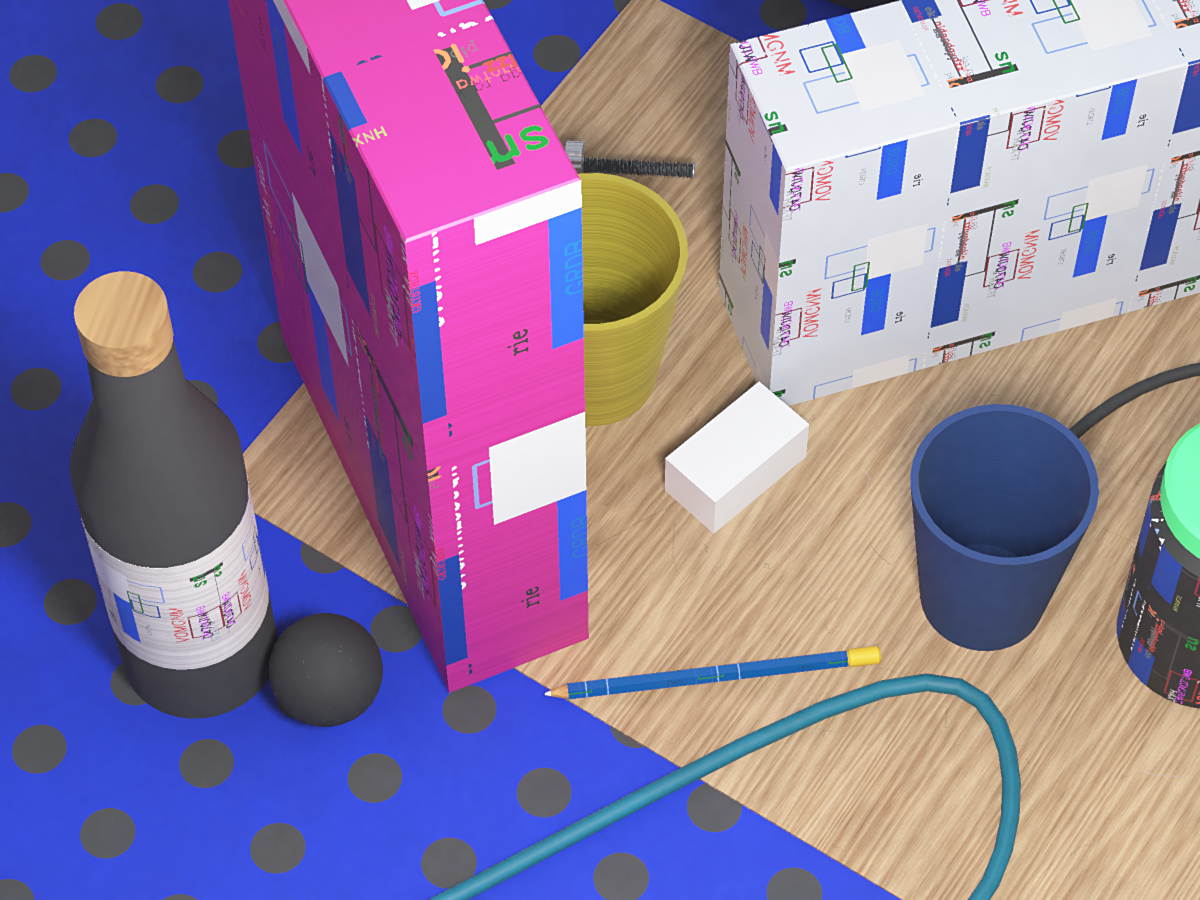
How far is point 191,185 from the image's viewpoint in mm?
1348

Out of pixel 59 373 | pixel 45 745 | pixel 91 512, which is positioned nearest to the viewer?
pixel 91 512

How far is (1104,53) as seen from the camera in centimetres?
117.5

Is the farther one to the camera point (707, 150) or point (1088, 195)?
point (707, 150)

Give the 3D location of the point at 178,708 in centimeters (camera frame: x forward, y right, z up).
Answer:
(120.9, -15.9, -9.8)

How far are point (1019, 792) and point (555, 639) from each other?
184 mm

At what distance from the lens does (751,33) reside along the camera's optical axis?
1.390 meters

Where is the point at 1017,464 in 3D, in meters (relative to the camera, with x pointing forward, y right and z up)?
(1.207, 0.157, -0.005)

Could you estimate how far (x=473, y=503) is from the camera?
1.111 meters

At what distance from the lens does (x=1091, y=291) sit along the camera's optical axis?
128.6cm

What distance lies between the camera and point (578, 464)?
112.0 centimetres

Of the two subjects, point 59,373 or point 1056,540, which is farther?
point 59,373

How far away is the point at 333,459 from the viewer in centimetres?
127.5

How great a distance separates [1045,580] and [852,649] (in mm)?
86

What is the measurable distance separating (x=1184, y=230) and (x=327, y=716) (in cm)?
39.0

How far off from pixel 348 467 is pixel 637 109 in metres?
0.219

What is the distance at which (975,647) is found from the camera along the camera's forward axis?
1225 mm
